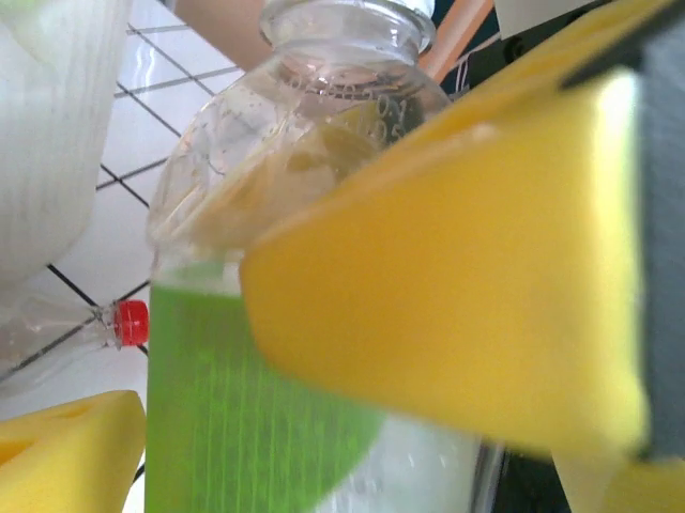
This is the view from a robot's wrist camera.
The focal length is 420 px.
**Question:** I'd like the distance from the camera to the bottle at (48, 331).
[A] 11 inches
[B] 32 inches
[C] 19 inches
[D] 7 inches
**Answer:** [A] 11 inches

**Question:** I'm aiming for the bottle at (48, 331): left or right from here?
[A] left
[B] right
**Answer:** [A] left

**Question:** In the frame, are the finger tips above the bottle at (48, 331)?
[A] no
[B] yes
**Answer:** [A] no

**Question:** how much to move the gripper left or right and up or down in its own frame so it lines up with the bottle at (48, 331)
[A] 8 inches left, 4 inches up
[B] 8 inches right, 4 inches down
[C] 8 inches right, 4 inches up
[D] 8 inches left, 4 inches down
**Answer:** [D] 8 inches left, 4 inches down

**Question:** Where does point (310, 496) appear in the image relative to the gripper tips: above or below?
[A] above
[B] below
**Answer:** [B] below

